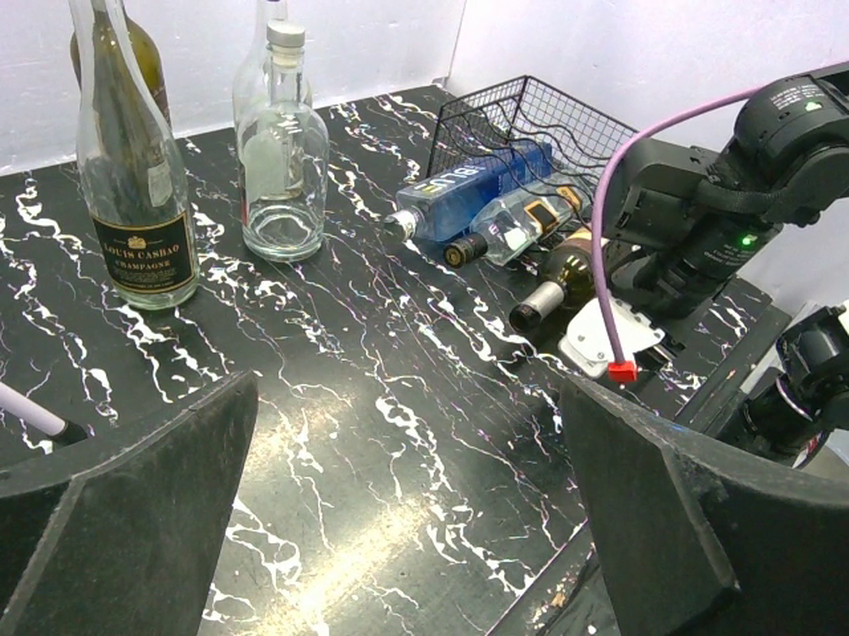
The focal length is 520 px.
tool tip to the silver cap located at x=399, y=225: 447 mm
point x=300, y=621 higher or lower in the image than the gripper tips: lower
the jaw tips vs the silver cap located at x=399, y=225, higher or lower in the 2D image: lower
